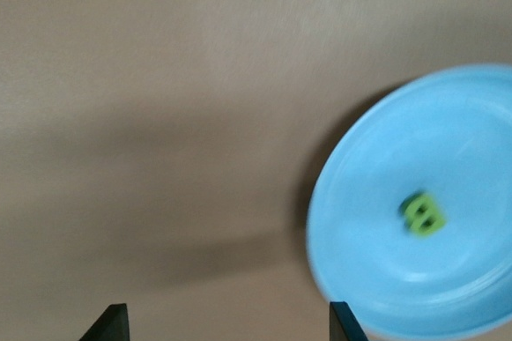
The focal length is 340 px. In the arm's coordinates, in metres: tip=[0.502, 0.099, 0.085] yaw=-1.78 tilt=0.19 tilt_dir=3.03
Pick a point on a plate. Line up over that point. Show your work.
Plate: at (461, 279)
Where the gripper would land: (232, 230)
Offset right in the image ≈ 0.177 m
Offset up in the image ≈ -0.044 m
Image right, in the arm's axes = (cos(yaw), sin(yaw)) = (cos(-1.78), sin(-1.78)) = (-0.208, -0.978)
Image up, in the arm's axes = (-sin(yaw), cos(yaw)) = (0.978, -0.208)
Move = offset right × image right + offset up × image up = 0.177 × (-0.208, -0.978) + (-0.044) × (0.978, -0.208) = (-0.080, -0.164) m
New position = tip + move = (0.502, 0.099) + (-0.080, -0.164) = (0.422, -0.065) m
Distance to move = √((-0.080)² + (-0.164)²) = 0.182 m
Lined up before the move (within 0.02 m)? 0.182 ≥ 0.02, so no
